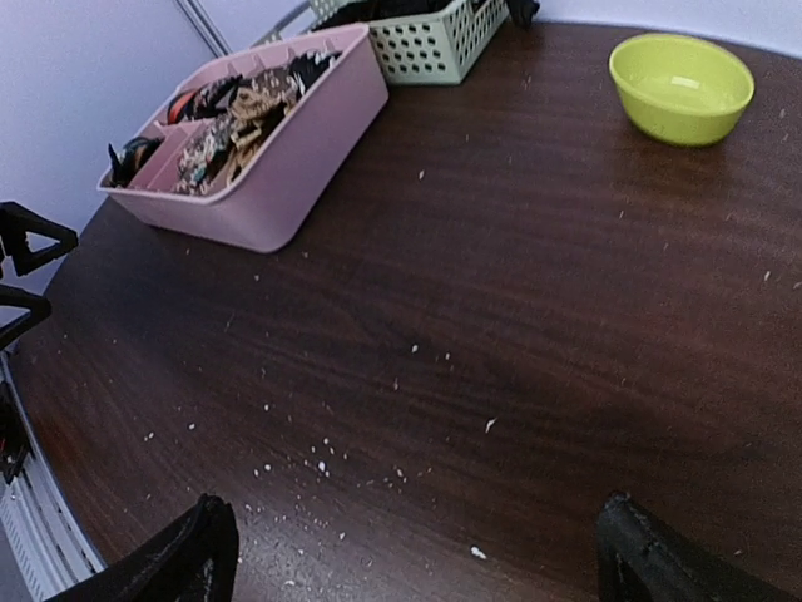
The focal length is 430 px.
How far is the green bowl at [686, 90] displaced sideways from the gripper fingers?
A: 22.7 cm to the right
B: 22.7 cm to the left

A

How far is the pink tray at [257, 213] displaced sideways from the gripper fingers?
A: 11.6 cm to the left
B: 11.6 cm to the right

A

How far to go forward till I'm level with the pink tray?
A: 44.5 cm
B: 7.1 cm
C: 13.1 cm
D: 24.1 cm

D

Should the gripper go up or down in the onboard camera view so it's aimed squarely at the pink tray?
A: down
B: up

B

